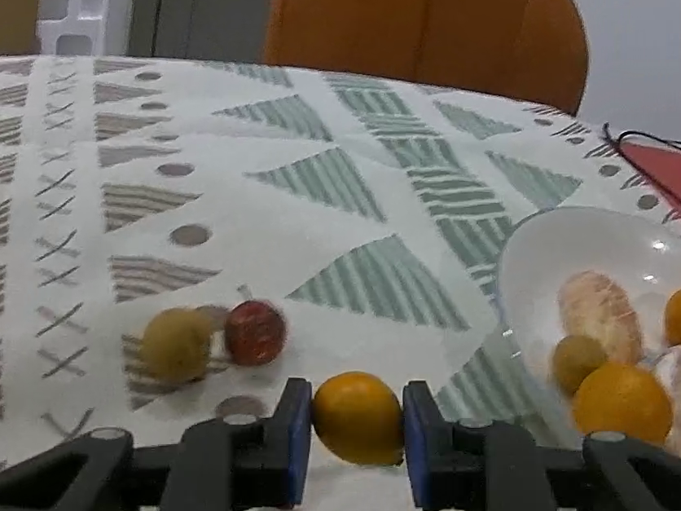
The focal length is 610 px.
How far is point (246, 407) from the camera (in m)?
0.214
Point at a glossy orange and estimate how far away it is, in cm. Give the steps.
Location: (356, 419)
Edges: (357, 372), (357, 464)
Span in pixels = 464 − 372 = 92 px
Actual span ≈ 2.2 cm
Distance from the camera = focal length × actual span ÷ span in pixels = 610 × 2.2 ÷ 92 = 14.6 cm
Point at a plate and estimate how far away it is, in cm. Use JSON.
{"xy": [538, 246], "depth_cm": 29.4}
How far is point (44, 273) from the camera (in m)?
0.229
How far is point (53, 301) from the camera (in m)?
0.218
